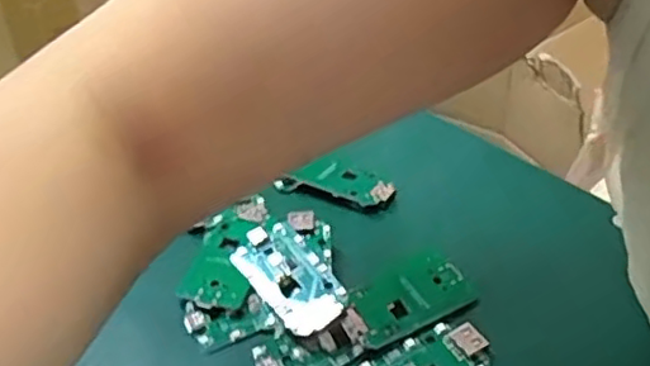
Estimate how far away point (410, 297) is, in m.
0.32
